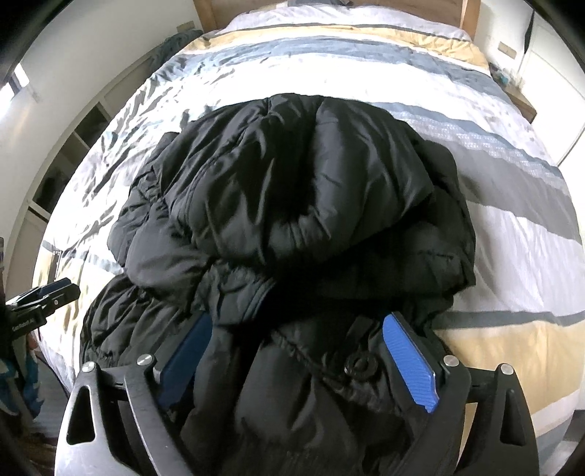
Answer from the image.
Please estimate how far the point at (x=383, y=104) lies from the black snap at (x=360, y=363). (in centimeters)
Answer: 50.4
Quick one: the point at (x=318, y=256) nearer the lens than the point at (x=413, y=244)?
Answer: yes
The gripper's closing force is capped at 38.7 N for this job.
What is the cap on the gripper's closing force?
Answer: 38.7 N
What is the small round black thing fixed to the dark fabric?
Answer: It looks like a snap button.
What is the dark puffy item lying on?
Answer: a bed with striped bedding
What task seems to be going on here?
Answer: A black padded jacket seems to be getting folded.
